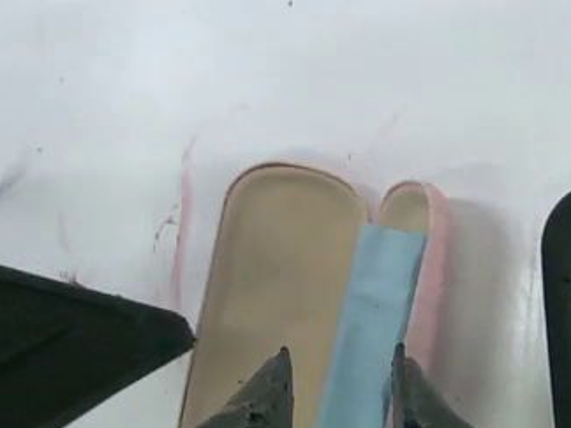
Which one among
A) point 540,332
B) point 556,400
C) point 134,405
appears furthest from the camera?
point 134,405

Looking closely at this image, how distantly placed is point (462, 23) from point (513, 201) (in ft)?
0.262

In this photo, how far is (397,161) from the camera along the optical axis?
29.5cm

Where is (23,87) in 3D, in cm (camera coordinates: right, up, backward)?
(-15.7, 7.6, -45.1)

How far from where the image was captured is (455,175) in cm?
27.9

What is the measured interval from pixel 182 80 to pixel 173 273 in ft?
0.331

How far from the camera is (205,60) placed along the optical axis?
36.9 centimetres

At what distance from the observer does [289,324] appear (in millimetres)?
307

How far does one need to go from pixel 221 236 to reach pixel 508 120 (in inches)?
4.83

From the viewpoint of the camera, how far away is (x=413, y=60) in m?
0.299

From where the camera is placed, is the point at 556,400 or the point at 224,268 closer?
the point at 556,400

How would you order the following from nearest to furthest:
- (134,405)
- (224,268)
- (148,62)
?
(224,268) < (134,405) < (148,62)

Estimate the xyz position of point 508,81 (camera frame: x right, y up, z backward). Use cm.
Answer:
(8.9, 5.3, -27.3)

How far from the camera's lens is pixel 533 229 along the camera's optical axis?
256mm

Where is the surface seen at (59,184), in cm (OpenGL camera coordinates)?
(-12.8, 1.6, -41.6)

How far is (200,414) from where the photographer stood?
0.281 meters

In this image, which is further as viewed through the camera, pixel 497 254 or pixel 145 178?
pixel 145 178

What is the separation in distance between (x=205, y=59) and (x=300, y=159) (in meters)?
0.084

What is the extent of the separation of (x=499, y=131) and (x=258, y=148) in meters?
0.118

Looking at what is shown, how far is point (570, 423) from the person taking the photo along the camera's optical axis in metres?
0.204

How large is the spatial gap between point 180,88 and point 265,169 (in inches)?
4.40

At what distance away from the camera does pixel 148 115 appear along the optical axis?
15.14 inches
